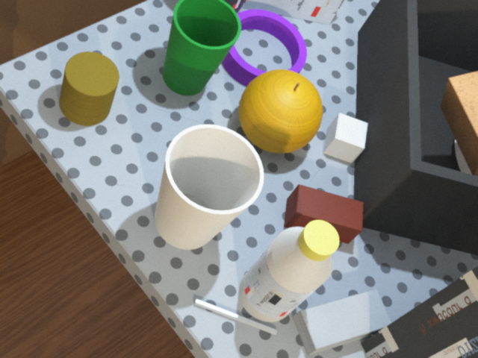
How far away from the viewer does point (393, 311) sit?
739 mm

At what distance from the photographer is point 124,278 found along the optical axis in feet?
5.089

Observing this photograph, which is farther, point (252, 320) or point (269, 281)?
point (252, 320)

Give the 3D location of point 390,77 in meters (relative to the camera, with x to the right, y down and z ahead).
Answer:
(0.153, -0.103, 0.769)

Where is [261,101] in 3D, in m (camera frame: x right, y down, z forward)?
(0.021, -0.075, 0.727)

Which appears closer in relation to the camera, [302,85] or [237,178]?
[237,178]

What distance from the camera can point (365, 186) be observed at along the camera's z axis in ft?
2.506

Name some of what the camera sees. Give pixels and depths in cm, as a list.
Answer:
- cylinder (88, 88): 69.0 cm
- bottle (289, 271): 61.2 cm

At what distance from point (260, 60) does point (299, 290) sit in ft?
1.019

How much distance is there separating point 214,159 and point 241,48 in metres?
0.202

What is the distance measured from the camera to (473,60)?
910mm

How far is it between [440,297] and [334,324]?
0.125 meters

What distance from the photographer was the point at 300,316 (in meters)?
0.687

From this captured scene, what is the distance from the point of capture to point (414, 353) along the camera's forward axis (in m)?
0.641

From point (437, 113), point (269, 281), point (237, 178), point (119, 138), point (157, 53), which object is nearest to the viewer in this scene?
point (269, 281)

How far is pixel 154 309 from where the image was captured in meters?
1.539

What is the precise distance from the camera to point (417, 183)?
0.692 m

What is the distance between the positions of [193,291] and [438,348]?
0.714 ft
